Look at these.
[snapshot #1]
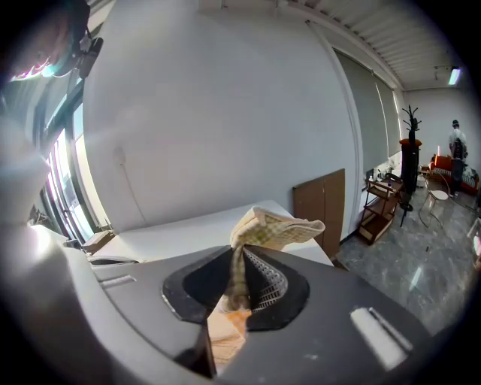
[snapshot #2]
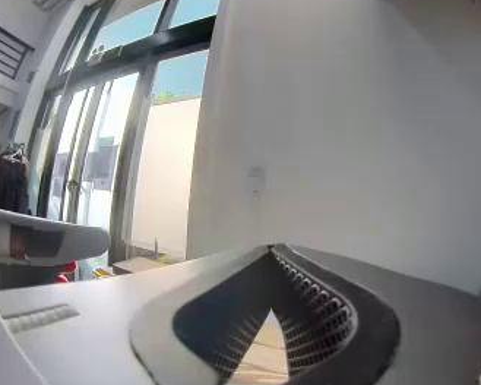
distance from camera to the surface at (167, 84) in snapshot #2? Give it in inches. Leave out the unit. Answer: 71.5
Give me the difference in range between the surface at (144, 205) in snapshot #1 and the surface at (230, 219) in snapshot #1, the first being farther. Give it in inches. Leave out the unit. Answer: 5.5
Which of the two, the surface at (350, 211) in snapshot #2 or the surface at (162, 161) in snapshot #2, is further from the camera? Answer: surface at (162, 161) in snapshot #2
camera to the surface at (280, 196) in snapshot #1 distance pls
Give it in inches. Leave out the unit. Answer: 29.2
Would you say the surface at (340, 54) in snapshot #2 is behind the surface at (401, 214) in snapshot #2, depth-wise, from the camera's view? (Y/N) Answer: Y
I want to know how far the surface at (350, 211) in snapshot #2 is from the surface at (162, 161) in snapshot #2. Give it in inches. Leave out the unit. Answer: 54.7
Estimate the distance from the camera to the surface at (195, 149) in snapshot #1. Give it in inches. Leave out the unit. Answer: 23.6
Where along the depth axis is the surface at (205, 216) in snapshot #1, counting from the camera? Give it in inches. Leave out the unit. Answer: 22.8
